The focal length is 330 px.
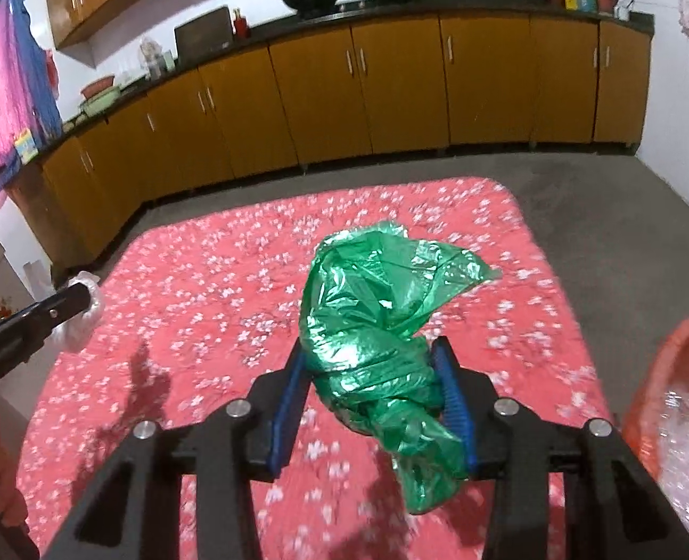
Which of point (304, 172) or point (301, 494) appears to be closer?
point (301, 494)

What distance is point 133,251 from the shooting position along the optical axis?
428mm

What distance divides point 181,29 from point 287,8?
0.712 metres

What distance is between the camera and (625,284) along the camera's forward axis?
72.5cm

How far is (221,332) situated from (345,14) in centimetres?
138.5

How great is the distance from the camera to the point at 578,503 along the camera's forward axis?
45 millimetres

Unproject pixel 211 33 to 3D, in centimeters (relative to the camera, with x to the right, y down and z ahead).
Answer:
(-86.4, -147.8, 145.3)

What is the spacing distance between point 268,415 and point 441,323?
0.174m

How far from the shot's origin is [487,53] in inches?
41.46

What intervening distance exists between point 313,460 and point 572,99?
1728mm

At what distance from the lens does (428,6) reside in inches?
37.57

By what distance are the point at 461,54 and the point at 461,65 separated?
1.99 inches

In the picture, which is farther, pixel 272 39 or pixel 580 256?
pixel 272 39

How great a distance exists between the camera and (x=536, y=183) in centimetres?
117.3

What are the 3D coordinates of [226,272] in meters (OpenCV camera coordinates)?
(-0.124, -0.007, 0.325)

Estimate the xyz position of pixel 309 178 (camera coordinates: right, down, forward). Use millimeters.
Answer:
(-184, -508, 1591)

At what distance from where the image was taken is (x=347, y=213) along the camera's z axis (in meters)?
0.352

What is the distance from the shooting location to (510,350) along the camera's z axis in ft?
0.640

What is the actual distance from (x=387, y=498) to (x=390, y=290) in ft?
0.401

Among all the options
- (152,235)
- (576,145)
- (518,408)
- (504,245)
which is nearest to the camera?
(518,408)

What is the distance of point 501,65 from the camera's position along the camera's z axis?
3.544 feet

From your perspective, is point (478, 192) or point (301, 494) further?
point (478, 192)

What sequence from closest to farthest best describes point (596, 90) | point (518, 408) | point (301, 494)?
point (518, 408)
point (301, 494)
point (596, 90)
